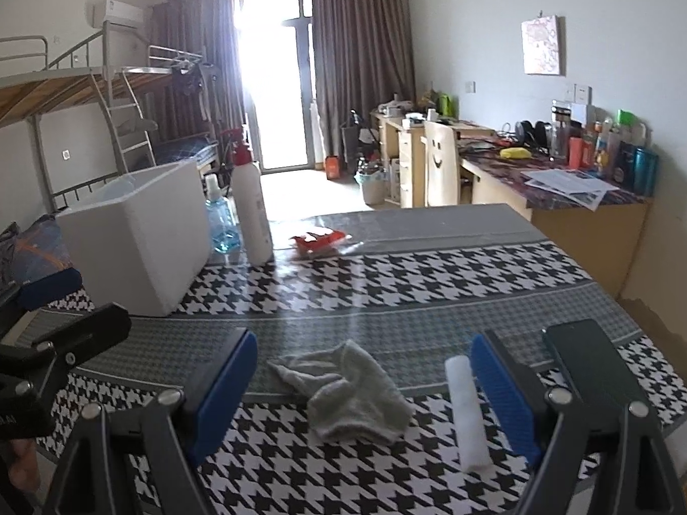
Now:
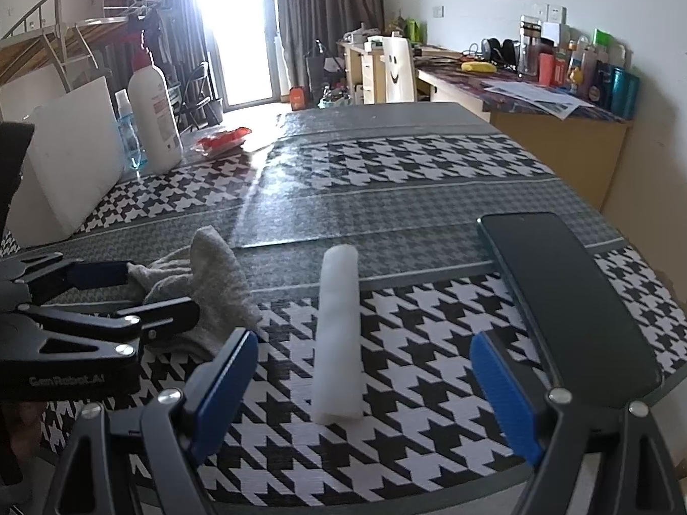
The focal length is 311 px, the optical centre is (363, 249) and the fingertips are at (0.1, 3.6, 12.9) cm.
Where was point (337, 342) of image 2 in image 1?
[470, 424]
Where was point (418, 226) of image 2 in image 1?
[502, 336]
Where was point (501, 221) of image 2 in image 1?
[558, 330]
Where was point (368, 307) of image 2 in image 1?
[481, 398]
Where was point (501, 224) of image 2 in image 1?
[559, 333]
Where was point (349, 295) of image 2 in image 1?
[471, 392]
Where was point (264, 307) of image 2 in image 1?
[409, 401]
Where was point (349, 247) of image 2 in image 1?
[463, 357]
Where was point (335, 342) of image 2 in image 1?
[470, 424]
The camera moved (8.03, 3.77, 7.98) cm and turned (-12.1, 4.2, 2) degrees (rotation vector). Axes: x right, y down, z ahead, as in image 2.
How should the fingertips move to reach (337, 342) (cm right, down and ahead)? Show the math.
Match in image 1: (470, 424)
Lens distortion: too large to triangulate
Estimated depth ≈ 14.4 cm
Right of the camera = (x - centre x) * depth / focal length = (337 - 363) * 14.4 / 311 = -1.2 cm
Down from the camera = (y - centre y) * depth / focal length = (342 - 249) * 14.4 / 311 = 4.3 cm
Offset = (right, down, depth) - fingertips = (-1.2, 4.3, 14.4) - (0.1, 3.6, 12.9) = (-1.3, 0.7, 1.5) cm
Would the fingertips close on that exact spot? maybe
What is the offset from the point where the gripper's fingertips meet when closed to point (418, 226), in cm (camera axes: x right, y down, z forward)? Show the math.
Match in image 1: (502, 336)
Lens distortion: too large to triangulate
Estimated depth ≈ 22.5 cm
Right of the camera = (x - centre x) * depth / focal length = (418 - 363) * 22.5 / 311 = 4.0 cm
Down from the camera = (y - centre y) * depth / focal length = (226 - 249) * 22.5 / 311 = -1.7 cm
Offset = (right, down, depth) - fingertips = (4.0, -1.7, 22.5) - (0.1, 3.6, 12.9) = (3.9, -5.3, 9.6) cm
Would the fingertips close on that exact spot? no
